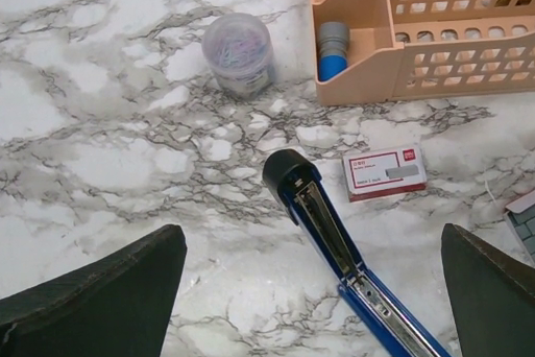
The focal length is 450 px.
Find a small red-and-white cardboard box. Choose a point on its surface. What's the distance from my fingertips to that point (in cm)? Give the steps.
Where the fingertips would meet: at (311, 235), depth ≈ 14.9 cm
Small red-and-white cardboard box: at (383, 171), depth ≈ 39.0 cm
Forward = object depth - fingertip depth = 39.0 - 14.9 = 24.1 cm
Right of the fingertips ≈ 5.0 cm
Down from the fingertips ≈ -2.4 cm
Total distance = √(forward² + right² + down²) = √(24.1² + 5.0² + (-2.4)²) = 24.7 cm
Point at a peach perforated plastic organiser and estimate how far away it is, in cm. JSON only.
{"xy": [521, 18], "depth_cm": 44.7}
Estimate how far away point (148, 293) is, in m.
0.118
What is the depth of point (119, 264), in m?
0.105
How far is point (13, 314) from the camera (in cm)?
7.6
